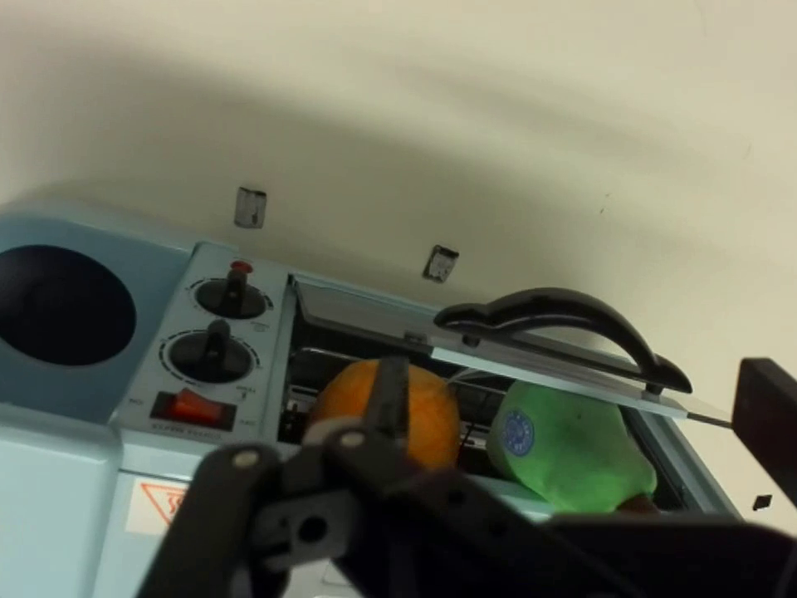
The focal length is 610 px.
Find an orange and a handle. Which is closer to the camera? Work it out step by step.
Orange: at (343, 397), depth ≈ 31.6 cm
Handle: at (538, 308), depth ≈ 27.6 cm
Compare the depths: 27.6 < 31.6
Answer: handle
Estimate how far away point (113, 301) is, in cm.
37.4
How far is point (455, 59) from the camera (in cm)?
36.9
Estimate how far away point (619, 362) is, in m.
0.300
